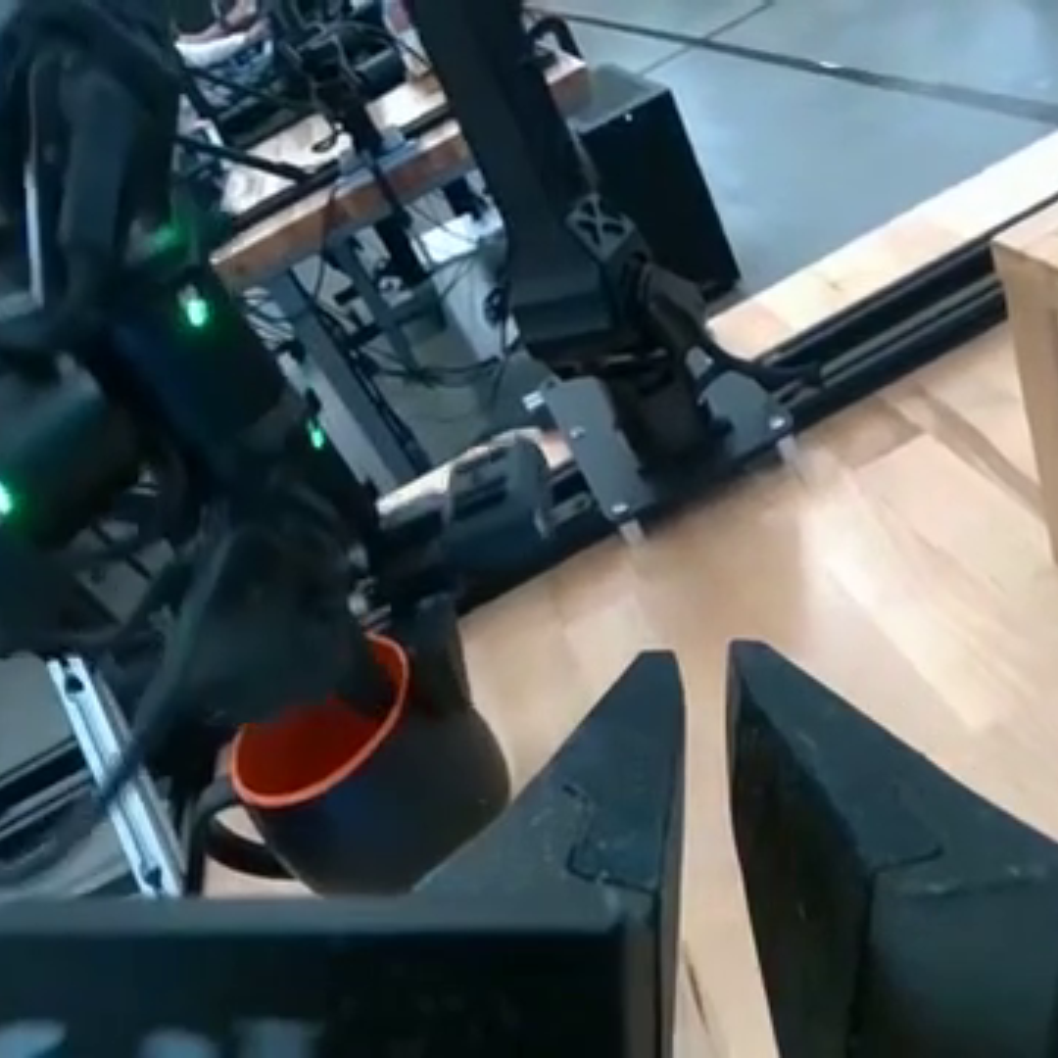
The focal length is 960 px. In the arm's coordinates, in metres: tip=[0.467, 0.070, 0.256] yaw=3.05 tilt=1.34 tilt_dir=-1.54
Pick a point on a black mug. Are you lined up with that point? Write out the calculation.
Black mug: pixel (368, 789)
Going straight down, the gripper lands: below the image
Error right in the image ≈ -0.191 m
Error up in the image ≈ 0.166 m
Image right, in the arm's axes = (cos(yaw), sin(yaw)) = (cos(3.05), sin(3.05)) = (-0.996, 0.091)
Image up, in the arm's axes = (-sin(yaw), cos(yaw)) = (-0.091, -0.996)
Move = error right * image right + error up * image up = -0.191 * (-0.996, 0.091) + 0.166 * (-0.091, -0.996) = (0.175, -0.183) m
New position = tip + move = (0.467, 0.070) + (0.175, -0.183) = (0.642, -0.113) m
Length of the move = sqrt(0.175^2 + (-0.183)^2) = 0.253 m
Lined up (within 0.02 m)? 0.253 >= 0.02, so no
